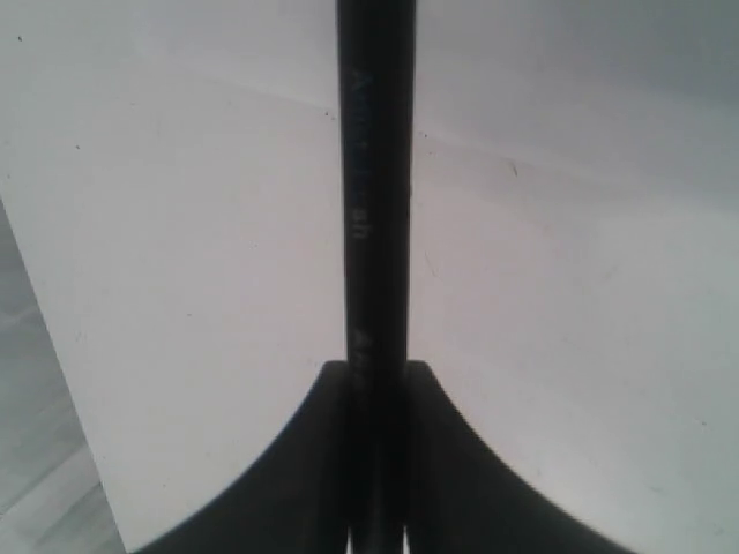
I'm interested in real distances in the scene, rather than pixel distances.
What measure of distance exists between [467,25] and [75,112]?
0.601 ft

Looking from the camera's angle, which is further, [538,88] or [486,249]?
[486,249]

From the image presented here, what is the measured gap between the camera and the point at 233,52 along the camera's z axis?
18.5 cm

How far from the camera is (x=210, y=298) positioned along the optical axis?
255 mm

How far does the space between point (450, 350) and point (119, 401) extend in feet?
0.85

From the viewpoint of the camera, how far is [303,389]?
250 mm

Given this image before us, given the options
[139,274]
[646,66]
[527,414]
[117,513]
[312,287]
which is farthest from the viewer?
[117,513]

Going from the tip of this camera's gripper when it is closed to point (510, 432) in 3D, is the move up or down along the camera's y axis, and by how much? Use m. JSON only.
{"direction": "down", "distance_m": 0.030}

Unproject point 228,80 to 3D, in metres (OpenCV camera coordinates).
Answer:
(-0.047, -0.057, 0.192)

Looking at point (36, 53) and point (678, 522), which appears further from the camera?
point (36, 53)

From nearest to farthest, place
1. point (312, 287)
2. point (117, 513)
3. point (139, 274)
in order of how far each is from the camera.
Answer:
point (312, 287) < point (139, 274) < point (117, 513)

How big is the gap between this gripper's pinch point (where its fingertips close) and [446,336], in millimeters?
75

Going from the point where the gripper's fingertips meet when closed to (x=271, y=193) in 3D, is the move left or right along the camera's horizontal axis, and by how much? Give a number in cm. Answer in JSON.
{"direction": "left", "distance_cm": 3.6}

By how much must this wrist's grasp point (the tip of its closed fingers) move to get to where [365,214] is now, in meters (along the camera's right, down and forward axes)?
(-0.002, -0.037, -0.038)

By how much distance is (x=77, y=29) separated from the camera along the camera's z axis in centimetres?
22.2

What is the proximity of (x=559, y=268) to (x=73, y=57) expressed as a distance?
0.20m

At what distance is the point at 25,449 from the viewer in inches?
18.45

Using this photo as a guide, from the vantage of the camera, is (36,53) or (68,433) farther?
(68,433)

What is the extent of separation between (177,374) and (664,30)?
0.27 m

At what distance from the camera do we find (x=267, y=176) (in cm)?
20.2

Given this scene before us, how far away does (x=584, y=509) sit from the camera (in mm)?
192

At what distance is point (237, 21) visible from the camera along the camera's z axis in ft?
0.59

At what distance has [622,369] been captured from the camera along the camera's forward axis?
0.16 metres

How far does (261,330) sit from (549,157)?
5.86 inches

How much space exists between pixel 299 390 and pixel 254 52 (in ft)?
0.47

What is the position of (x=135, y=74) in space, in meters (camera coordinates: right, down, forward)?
(-0.087, -0.066, 0.215)

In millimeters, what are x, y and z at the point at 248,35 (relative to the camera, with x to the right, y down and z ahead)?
(-37, -68, 179)
